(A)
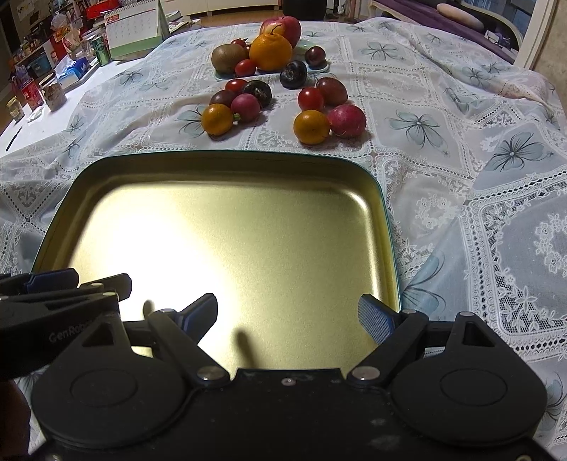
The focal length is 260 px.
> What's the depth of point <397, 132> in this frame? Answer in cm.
27.2 cm
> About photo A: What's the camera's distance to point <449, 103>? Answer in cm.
33.0 cm
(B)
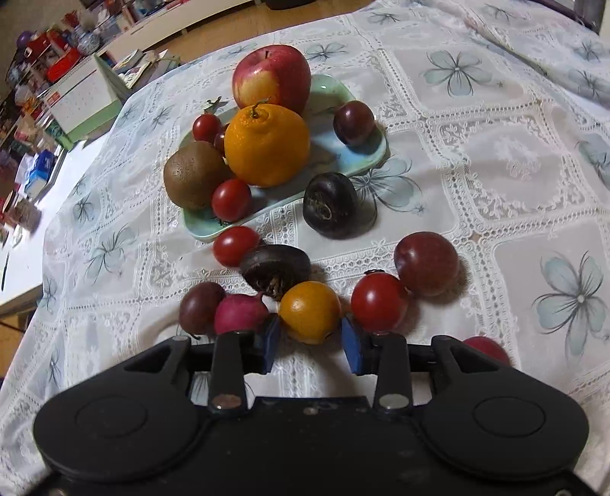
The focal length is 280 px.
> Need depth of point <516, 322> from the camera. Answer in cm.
13.8 cm
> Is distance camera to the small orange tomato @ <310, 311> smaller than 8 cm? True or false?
False
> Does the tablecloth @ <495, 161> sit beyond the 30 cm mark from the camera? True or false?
False
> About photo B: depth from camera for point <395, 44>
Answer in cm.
27.1 cm
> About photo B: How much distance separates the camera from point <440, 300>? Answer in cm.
16.0 cm
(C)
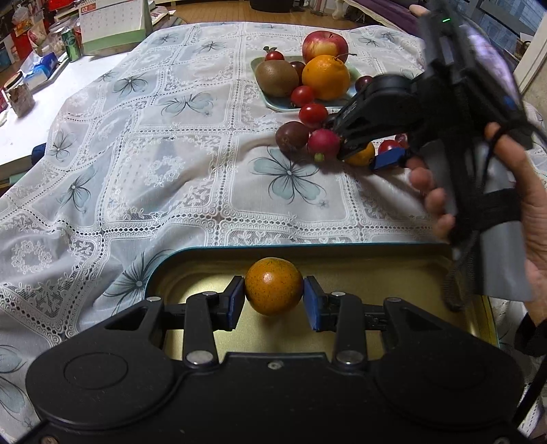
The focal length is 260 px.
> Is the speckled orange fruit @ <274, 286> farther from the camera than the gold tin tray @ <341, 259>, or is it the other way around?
The gold tin tray
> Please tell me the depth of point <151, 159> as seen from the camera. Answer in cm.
24.4 cm
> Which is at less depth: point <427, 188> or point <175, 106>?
Point <427, 188>
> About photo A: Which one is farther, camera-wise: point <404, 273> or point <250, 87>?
Point <250, 87>
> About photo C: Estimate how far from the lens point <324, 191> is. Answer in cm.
25.9 cm
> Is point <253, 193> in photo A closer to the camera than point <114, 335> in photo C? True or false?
False
